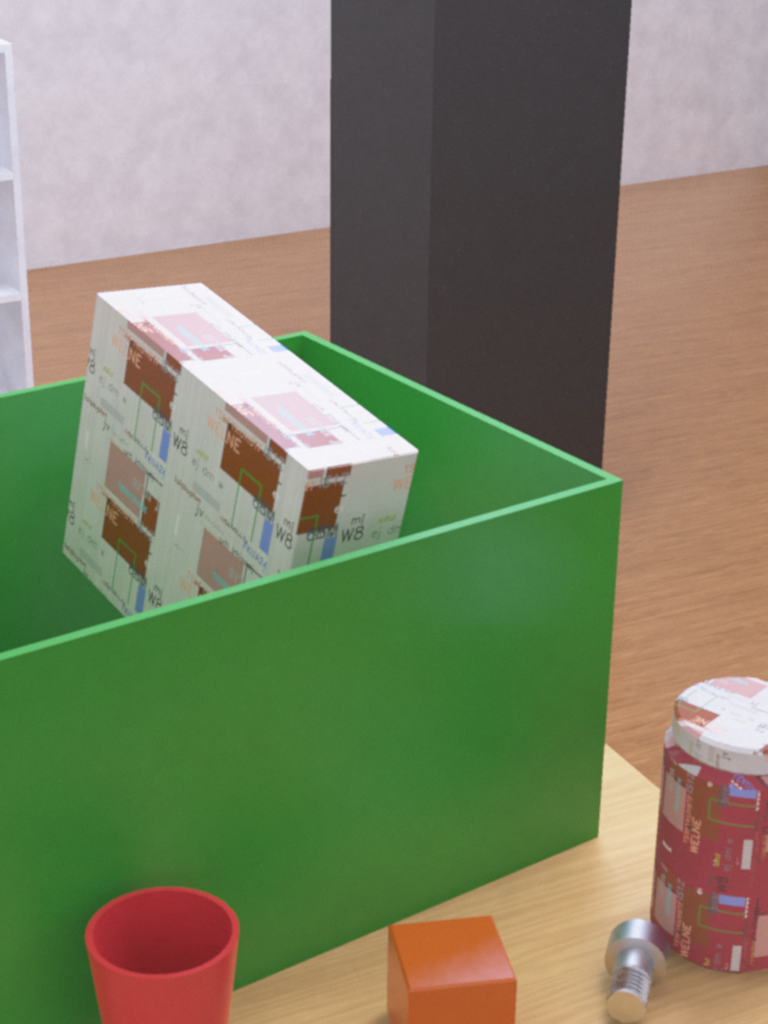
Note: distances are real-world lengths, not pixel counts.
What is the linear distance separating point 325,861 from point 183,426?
0.235 metres

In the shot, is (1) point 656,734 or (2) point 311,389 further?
(1) point 656,734

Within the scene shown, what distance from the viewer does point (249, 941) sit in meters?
0.938

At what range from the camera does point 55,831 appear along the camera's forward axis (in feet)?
2.767

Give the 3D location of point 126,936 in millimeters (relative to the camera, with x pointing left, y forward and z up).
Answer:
(118, 867, -195)

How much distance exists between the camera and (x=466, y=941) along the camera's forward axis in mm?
899

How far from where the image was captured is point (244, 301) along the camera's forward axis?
4.458 meters

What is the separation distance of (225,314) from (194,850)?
1.005 feet

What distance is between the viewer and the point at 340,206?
10.375 feet

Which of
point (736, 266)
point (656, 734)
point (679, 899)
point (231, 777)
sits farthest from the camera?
point (736, 266)

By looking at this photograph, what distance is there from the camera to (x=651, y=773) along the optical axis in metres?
2.533

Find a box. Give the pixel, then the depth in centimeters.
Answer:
[217, 455], 96.2 centimeters

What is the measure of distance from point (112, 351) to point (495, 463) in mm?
222

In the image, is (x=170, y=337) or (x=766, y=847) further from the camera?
(x=170, y=337)

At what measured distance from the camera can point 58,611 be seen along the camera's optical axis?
45.75 inches

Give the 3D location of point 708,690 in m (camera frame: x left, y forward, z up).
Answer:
(-0.165, 0.961, -0.091)

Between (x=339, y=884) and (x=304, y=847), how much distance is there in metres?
0.037

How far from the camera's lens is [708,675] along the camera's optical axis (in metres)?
2.789
